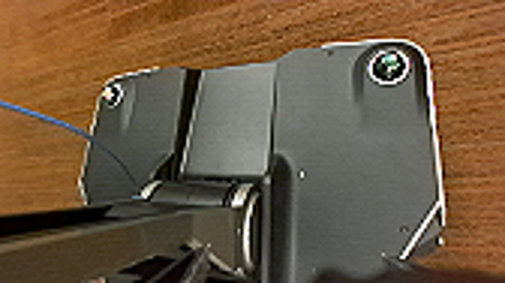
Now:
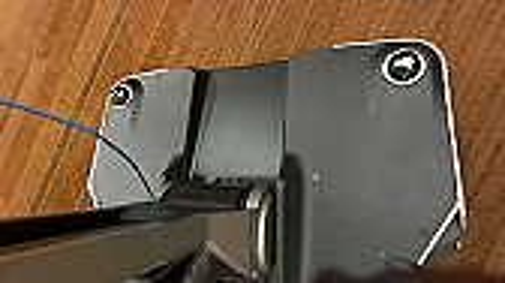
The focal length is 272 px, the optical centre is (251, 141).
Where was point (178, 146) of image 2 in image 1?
[168, 145]
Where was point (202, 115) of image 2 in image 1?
[193, 113]
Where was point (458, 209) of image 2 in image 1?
[439, 206]
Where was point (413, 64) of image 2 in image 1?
[397, 64]
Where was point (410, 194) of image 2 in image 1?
[393, 192]
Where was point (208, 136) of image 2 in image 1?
[198, 135]
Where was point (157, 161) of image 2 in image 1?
[146, 160]
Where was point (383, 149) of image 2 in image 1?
[368, 148]
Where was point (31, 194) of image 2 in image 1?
[24, 192]
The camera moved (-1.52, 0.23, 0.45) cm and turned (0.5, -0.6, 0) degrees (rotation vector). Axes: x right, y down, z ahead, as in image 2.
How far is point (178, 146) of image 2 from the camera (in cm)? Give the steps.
Same point in image 1: (168, 145)
Lens distortion: small
Corrected for the turn = (168, 145) rotated by (-0.5, 0.6, 0) degrees = (171, 147)
Parallax in x = 171 - 178 = -7 px, too small to triangulate
Depth by eye: about 50.5 cm
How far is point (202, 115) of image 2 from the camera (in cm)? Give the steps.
Same point in image 1: (193, 113)
Lens distortion: small
Corrected for the turn = (193, 113) rotated by (-0.5, 0.6, 0) degrees = (196, 115)
Parallax in x = 196 - 202 = -6 px, too small to triangulate
Depth by eye: about 54.0 cm
